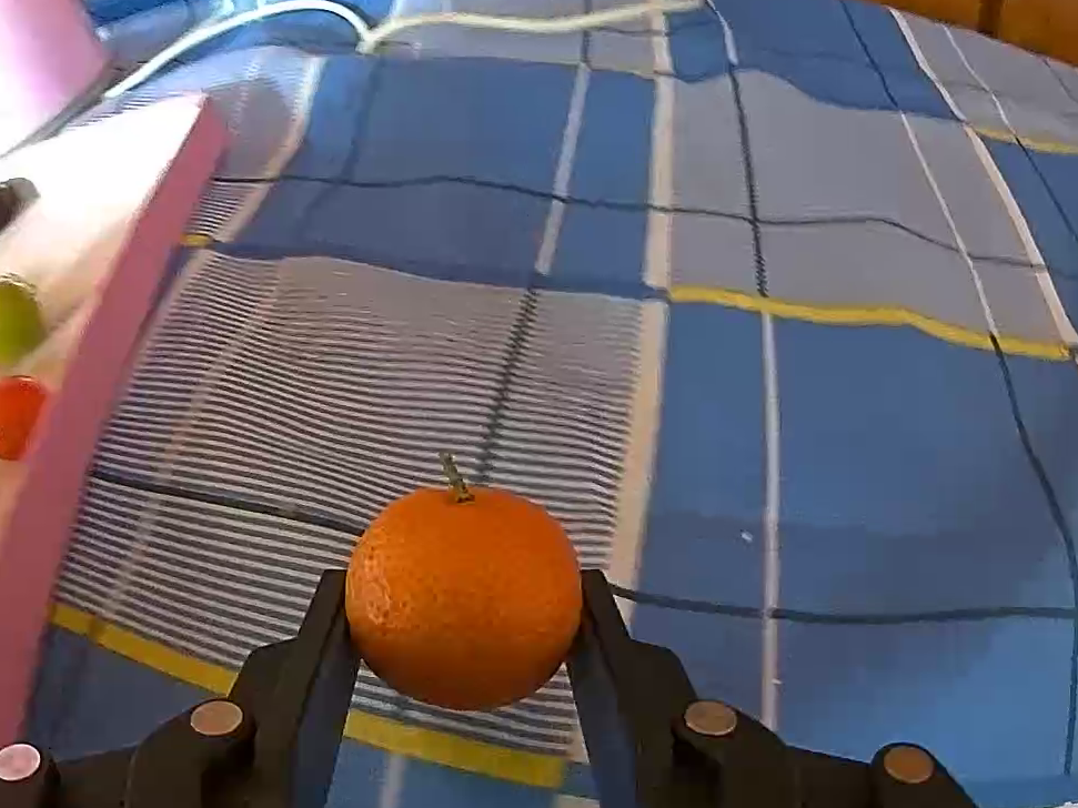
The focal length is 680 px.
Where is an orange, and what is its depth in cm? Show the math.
Location: (460, 584)
Edges: (348, 565), (577, 625)
Size in pixels = sqrt((577 - 348)**2 + (625 - 565)**2) = 237 px
Real size ~ 3.7 cm
Depth = focal length * real size / size in pixels = 680 * 3.7 / 237 = 10.6 cm
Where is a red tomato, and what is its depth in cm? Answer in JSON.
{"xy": [9, 408], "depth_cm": 19.3}
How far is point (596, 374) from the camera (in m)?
0.204
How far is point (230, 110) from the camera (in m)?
0.325
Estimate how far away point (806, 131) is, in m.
0.267
